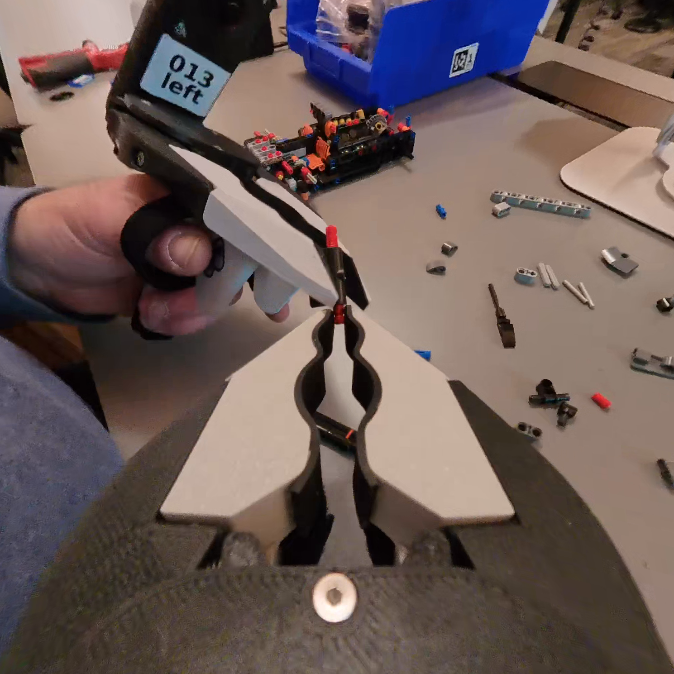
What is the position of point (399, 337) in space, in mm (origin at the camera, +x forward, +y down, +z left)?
(264, 0, -46)

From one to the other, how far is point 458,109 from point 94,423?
1.697 ft

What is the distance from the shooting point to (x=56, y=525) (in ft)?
0.474

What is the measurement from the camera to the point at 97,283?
0.212m

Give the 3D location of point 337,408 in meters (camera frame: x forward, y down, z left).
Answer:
(0.233, 0.046, -0.001)

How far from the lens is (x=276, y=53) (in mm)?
614

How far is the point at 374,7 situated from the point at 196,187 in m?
0.491

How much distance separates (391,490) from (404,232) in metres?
0.297

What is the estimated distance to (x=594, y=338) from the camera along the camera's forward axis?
0.836ft

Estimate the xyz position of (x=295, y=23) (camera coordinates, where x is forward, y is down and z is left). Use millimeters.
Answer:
(520, -436, 56)

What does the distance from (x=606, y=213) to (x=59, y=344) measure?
77.2cm

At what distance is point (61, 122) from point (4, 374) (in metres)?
0.486

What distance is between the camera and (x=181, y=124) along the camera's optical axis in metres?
0.191

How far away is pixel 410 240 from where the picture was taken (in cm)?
32.5

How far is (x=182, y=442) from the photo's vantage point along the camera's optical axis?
0.076 m

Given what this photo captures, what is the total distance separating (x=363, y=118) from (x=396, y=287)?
0.222 meters

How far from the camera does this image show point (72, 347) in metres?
0.640

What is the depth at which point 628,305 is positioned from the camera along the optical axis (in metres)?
0.271
